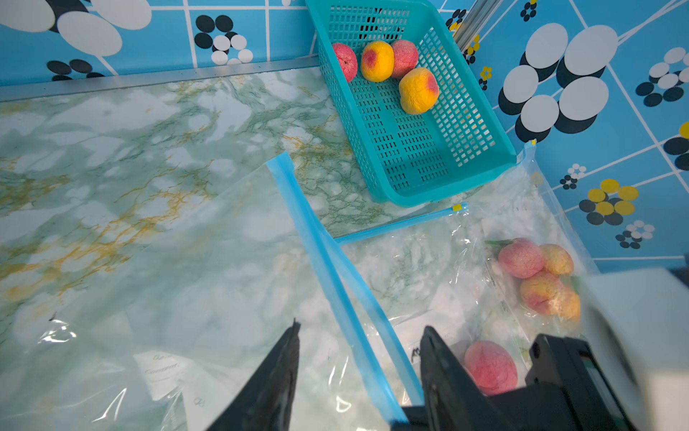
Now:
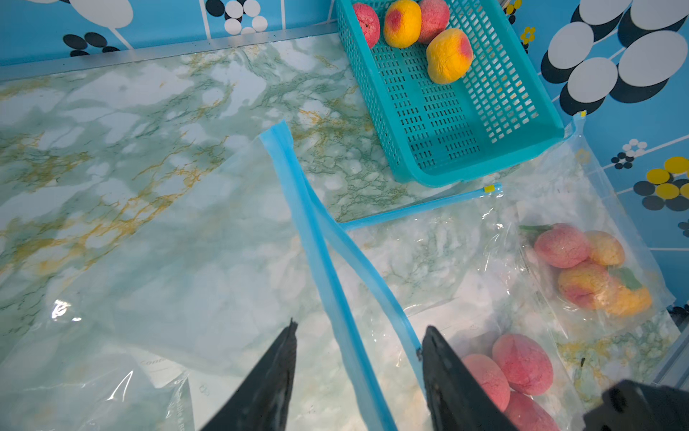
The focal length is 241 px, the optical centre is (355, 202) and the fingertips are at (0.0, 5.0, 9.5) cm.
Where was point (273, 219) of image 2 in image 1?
[257, 240]
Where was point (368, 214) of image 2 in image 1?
[348, 232]
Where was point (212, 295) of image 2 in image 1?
[194, 315]
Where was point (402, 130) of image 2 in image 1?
[378, 155]
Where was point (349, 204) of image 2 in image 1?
[330, 223]
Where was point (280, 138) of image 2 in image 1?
[283, 164]
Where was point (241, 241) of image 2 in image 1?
[223, 262]
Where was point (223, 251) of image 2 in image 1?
[205, 272]
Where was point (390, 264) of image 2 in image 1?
[369, 279]
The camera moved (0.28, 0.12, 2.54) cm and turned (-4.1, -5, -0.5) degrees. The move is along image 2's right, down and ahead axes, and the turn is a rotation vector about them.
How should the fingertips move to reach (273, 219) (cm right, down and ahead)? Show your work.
Same point in image 1: (257, 240)
Lens distortion: small
Without the rotation = (257, 240) rotated by (4.1, 5, 0.5) degrees = (281, 221)
Disparity in x = 281 − 273 = 8 px, too small to triangulate
Depth by eye ≈ 31.6 cm
Right of the camera = (x − centre x) × depth / focal length = (273 − 355) × 31.6 / 241 = -10.8 cm
Down from the camera = (y − centre y) × depth / focal length = (219 − 202) × 31.6 / 241 = 2.2 cm
Offset = (right, down, depth) − fingertips = (-10.8, 2.2, 31.6) − (0.0, 5.0, 9.5) = (-10.8, -2.8, 22.1) cm
Would closing now pinch that exact spot? no
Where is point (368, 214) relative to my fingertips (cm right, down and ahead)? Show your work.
Same point in image 1: (348, 232)
Lens distortion: small
Without the rotation = (348, 232) rotated by (4.1, 5, 0.5) degrees = (369, 215)
Disparity in x = 369 − 368 = 1 px, too small to triangulate
Depth by eye ≈ 35.0 cm
Right of the camera ≈ 1.9 cm
Down from the camera ≈ 1.5 cm
Offset = (right, down, depth) − fingertips = (1.9, 1.5, 35.0) − (0.0, 5.0, 9.5) = (1.9, -3.5, 25.5) cm
Would closing now pinch that exact spot? no
